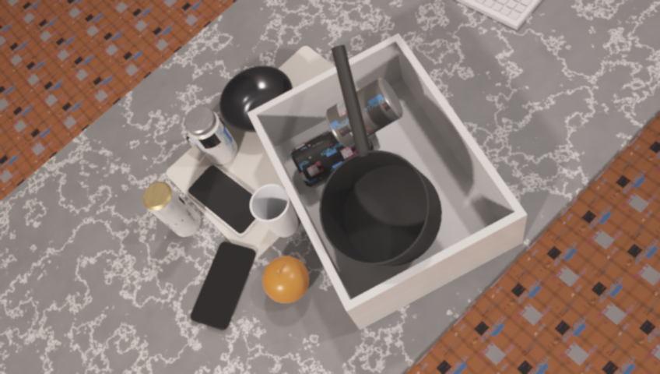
So how far away from us is the can @ (373, 108) in this picture? Use centimeters.
=> ~102.2 cm.
what is distance of the pot @ (376, 196) to the camera
Use centimeters.
=> ~104.2 cm.
Q: distance between the cup @ (272, 207) and the pot @ (376, 196)? Use centimeters.
=> ~19.9 cm.
distance from camera to pixel (266, 119)? Use centimeters.
=> ~114.4 cm.
From this vantage point, how far off is the cup @ (272, 207)? Use centimeters.
=> ~113.2 cm.
For the log: distance between the can @ (373, 108) and the phone @ (224, 199)? Use centimeters.
=> ~34.6 cm.
For pixel (607, 208) and the phone @ (224, 199), whose distance to the camera is larger?
=> Pixel (607, 208).
From the camera, how far is pixel (345, 118)? Use centimeters.
=> ~103.8 cm.
